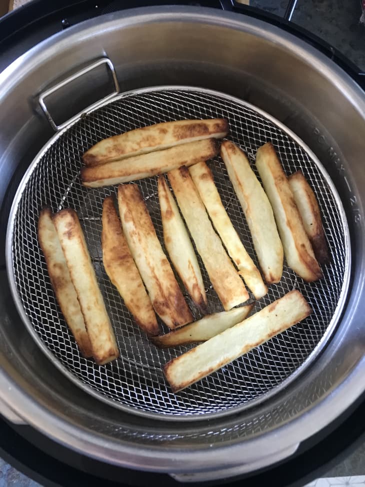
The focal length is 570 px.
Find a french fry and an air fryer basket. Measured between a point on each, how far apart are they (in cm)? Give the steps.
French fry: pixel (86, 286), depth ≈ 32.1 cm
Air fryer basket: pixel (134, 347), depth ≈ 35.3 cm
Offset in the image plane ≈ 4.7 cm
Depth offset = 35.3 − 32.1 = 3.2 cm
Total distance = √(offset in the image plane² + depth offset²) = √(4.7² + 3.2²) = 5.7 cm
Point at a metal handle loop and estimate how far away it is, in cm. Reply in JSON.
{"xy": [70, 80], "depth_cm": 32.5}
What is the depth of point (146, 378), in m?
0.345
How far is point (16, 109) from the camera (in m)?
0.327
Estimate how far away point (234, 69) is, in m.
0.356
